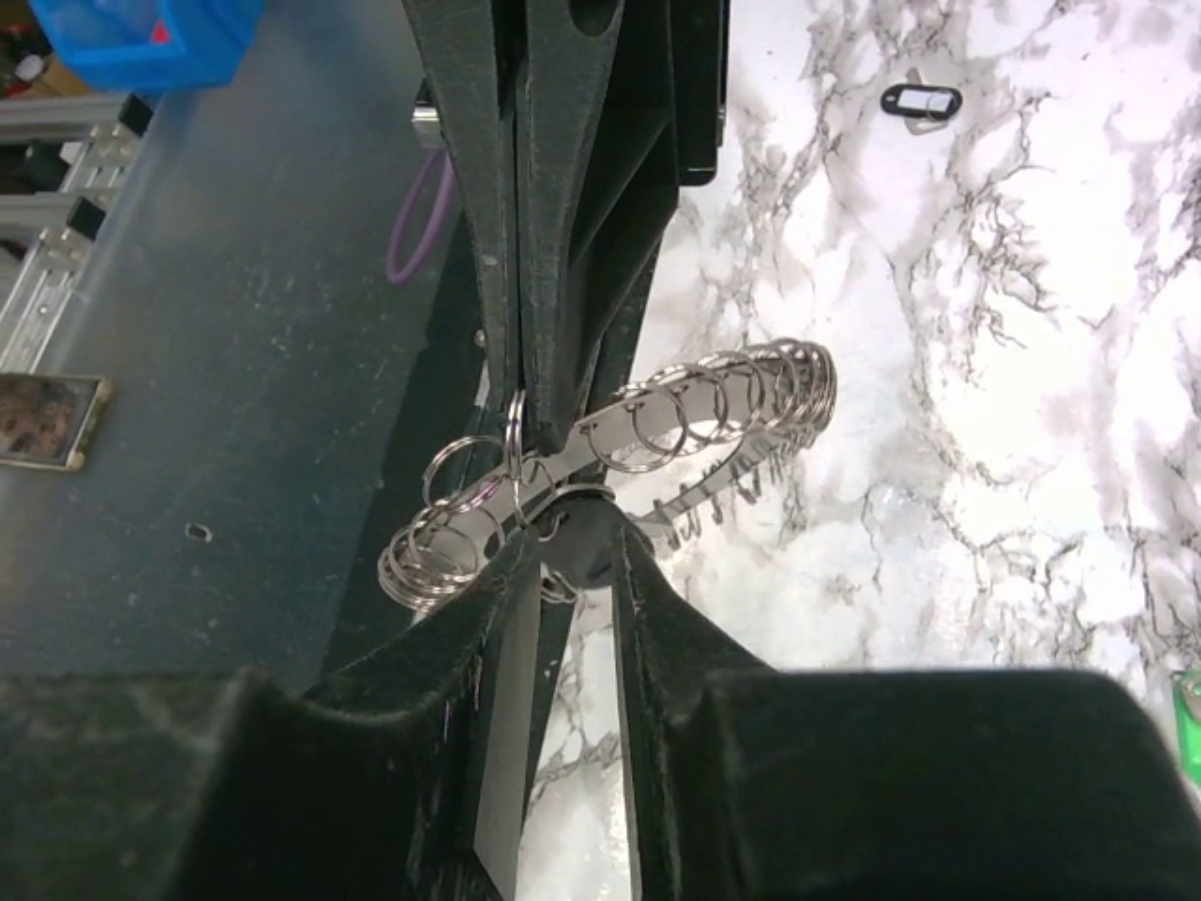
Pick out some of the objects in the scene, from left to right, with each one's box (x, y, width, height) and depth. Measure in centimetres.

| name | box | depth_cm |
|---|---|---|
| purple hair tie | [385, 150, 69, 135] | 54.0 |
| black key tag | [880, 83, 83, 39] | 46.0 |

